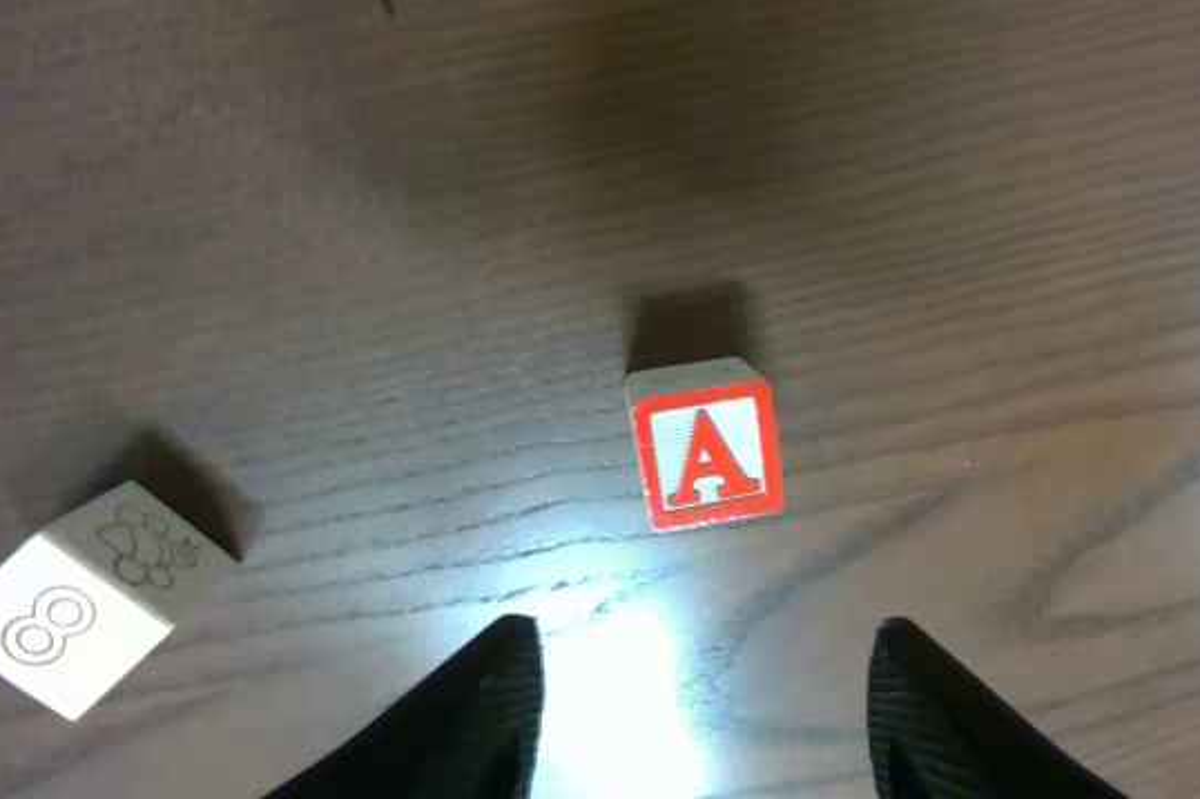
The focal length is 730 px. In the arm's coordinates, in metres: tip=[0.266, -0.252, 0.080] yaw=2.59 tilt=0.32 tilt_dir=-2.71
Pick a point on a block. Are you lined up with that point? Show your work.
Block: at (85, 599)
Where the gripper would land: (643, 502)
Error right in the picture ≈ -0.108 m
Error up in the picture ≈ -0.015 m
Picture right, in the arm's axes = (cos(yaw), sin(yaw)) = (cos(2.59), sin(2.59)) = (-0.852, 0.524)
Picture up, in the arm's axes = (-sin(yaw), cos(yaw)) = (-0.524, -0.852)
Move = error right · picture right + error up · picture up = -0.108 · (-0.852, 0.524) + (-0.015) · (-0.524, -0.852) = (0.100, -0.044) m
Target = tip + move = (0.266, -0.252) + (0.100, -0.044) = (0.366, -0.296) m
Distance to move = √(0.100² + (-0.044)²) = 0.109 m
Lined up (within 0.02 m)? 0.109 ≥ 0.02, so no
